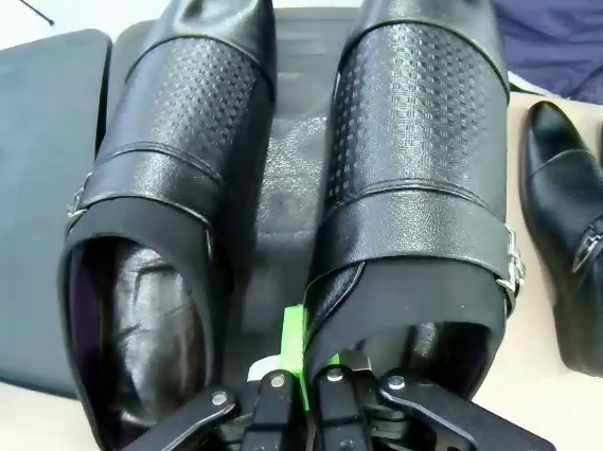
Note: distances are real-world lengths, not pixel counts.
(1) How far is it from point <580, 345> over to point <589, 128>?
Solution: 0.257 metres
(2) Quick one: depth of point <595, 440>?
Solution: 0.266 metres
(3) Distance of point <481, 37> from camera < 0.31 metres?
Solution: Yes
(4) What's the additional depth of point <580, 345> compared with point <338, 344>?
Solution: 0.152 metres
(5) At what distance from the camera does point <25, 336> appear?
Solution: 0.208 metres
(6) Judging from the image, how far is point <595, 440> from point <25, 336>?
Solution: 0.518 metres
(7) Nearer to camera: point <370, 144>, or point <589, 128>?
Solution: Point <370, 144>
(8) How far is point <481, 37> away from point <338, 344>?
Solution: 0.132 metres
